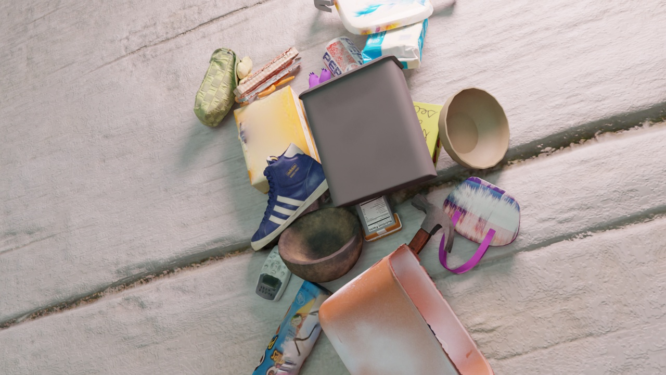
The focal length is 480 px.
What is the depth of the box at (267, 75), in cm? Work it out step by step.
Edges: (235, 95), (298, 53)
Actual span ≈ 17.2 cm
Apparent span = √((298 - 235)² + (95 - 53)²) = 76 px
Depth = focal length × actual span / apparent span = 480 × 17.2 / 76 = 108.6 cm
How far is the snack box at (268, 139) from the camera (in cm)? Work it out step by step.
Edges: (238, 108), (266, 193)
Actual span ≈ 19.5 cm
Apparent span = √((266 - 238)² + (193 - 108)²) = 89 px
Depth = focal length × actual span / apparent span = 480 × 19.5 / 89 = 105.2 cm
